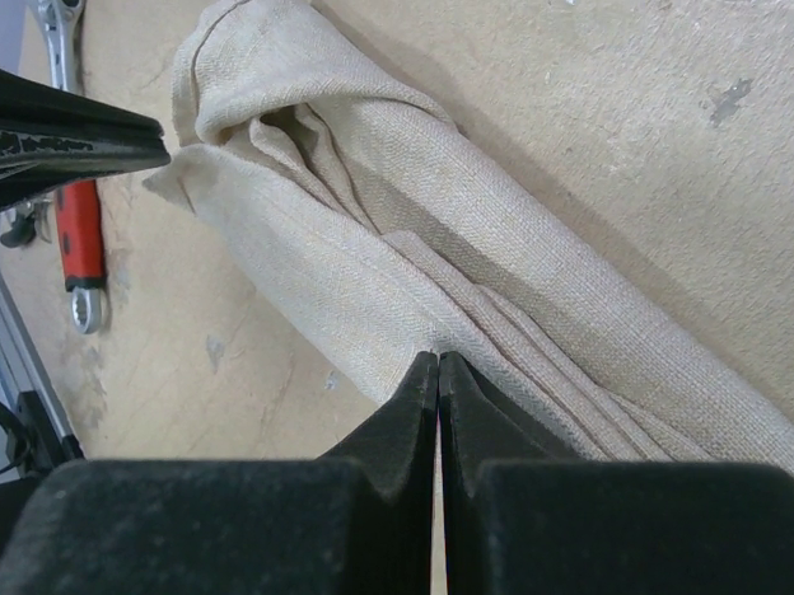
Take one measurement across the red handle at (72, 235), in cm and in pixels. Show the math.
Actual span ≈ 2.7 cm
Endpoints: (58, 237), (100, 233)
Span in the image = √((100 - 58)² + (237 - 233)²) = 42 px
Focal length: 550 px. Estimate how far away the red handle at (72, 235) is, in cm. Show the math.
Depth = focal length · actual span / span in the image = 550 · 2.7 / 42 = 35.4 cm
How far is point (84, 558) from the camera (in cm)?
3.1
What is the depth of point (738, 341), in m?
0.123
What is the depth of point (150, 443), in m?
0.316
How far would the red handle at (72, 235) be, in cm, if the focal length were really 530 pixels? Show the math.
Depth = focal length · actual span / span in the image = 530 · 2.7 / 42 = 34.1 cm
